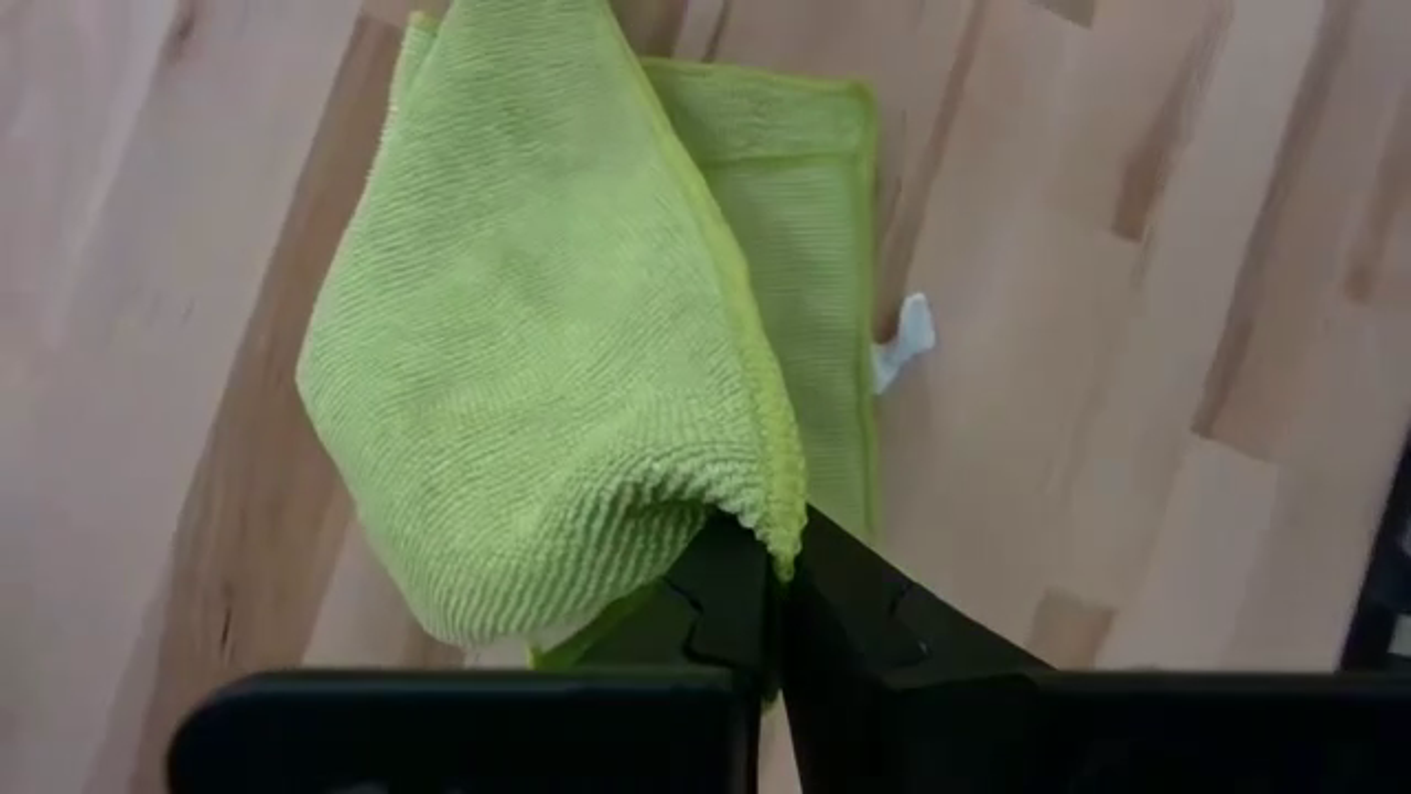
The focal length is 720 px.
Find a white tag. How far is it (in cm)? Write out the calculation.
Position in the image: (909, 340)
Edge pixels: (874, 391), (930, 306)
Apparent size = √((930 - 874)² + (391 - 306)²) = 102 px
True size ≈ 3.4 cm
Depth = focal length × true size / apparent size = 720 × 3.4 / 102 = 24.0 cm
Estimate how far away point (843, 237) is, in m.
0.225
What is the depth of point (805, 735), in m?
0.081
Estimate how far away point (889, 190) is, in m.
0.235
